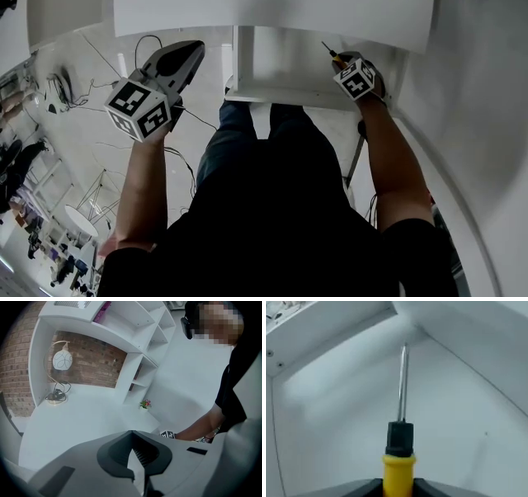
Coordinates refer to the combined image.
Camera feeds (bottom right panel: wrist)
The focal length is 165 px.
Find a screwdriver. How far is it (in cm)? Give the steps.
Location: (398, 450)
Endpoints: (383, 468), (412, 468)
Size in the image = 412 - 383 = 29 px
True size: about 1.7 cm
Depth = focal length * true size / size in the image = 165 * 1.7 / 29 = 9.7 cm
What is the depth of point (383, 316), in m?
0.33
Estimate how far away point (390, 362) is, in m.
0.25
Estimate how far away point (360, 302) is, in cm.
29.7
